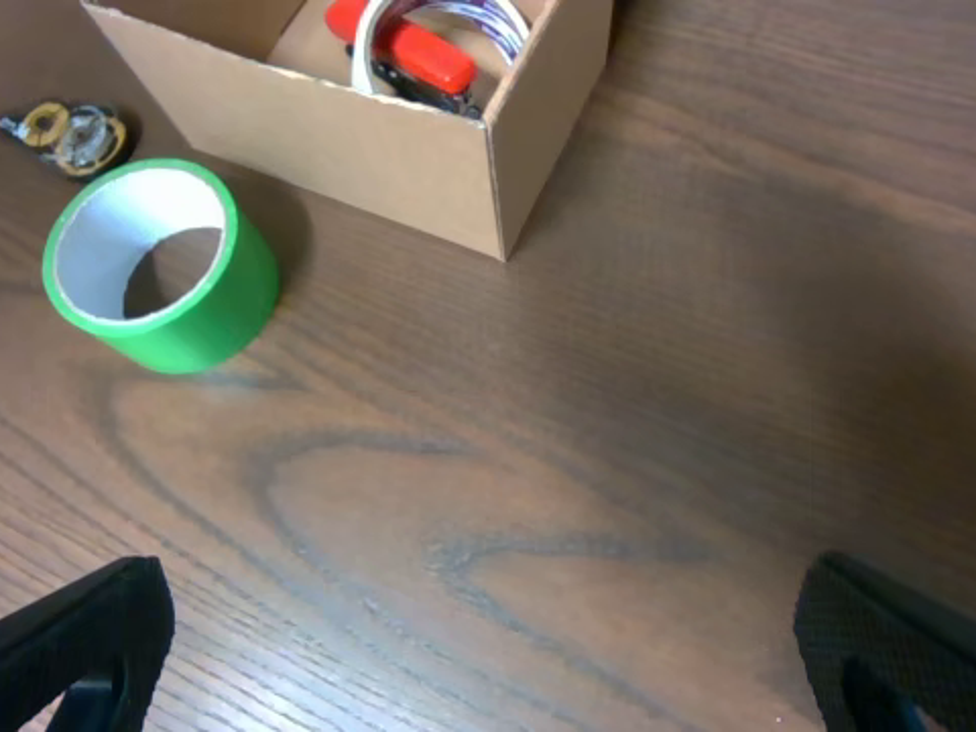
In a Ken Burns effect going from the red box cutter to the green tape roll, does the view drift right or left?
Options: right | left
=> left
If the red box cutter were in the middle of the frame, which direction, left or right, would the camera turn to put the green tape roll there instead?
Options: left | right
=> left
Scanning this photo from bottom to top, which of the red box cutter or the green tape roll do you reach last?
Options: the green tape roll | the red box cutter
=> the red box cutter
